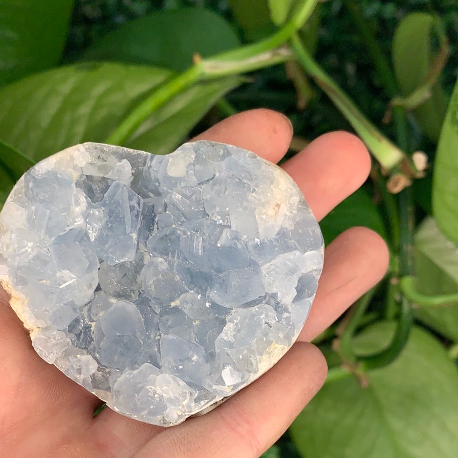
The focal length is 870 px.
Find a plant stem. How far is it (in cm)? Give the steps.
Position in the image: (351, 111)
Opposite edges: (291, 38), (397, 166)
Size in pixels = √((397 - 291)² + (166 - 38)²) = 166 px
Actual size ≈ 5.1 cm
Depth = focal length × actual size / size in pixels = 870 × 5.1 / 166 = 26.7 cm
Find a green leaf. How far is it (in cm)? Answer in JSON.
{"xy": [93, 109], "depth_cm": 25.8}
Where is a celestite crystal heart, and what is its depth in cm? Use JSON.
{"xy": [158, 271], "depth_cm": 22.6}
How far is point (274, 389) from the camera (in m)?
0.23
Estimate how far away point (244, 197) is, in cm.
22.6
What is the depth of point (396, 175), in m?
0.27
